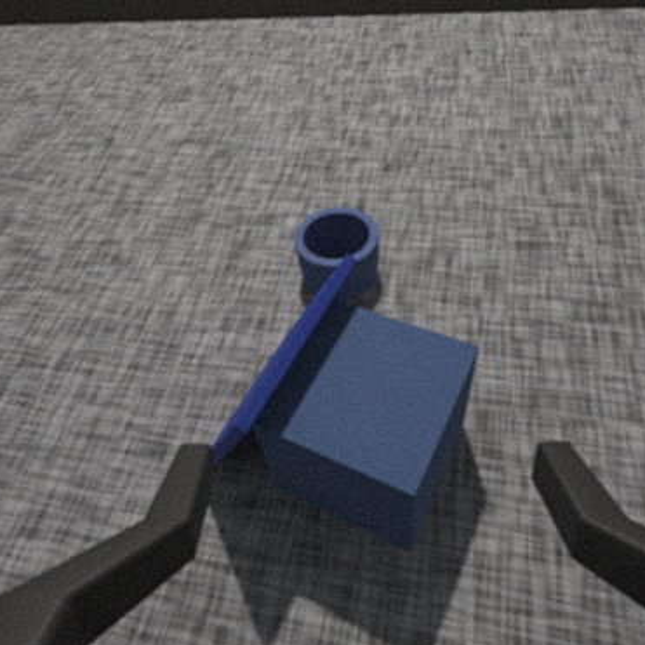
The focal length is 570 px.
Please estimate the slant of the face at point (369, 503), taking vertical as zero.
0 deg
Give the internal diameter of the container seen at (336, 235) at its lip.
29mm
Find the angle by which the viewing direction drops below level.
51 deg
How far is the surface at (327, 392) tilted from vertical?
90 deg
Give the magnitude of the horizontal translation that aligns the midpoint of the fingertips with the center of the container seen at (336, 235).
130mm
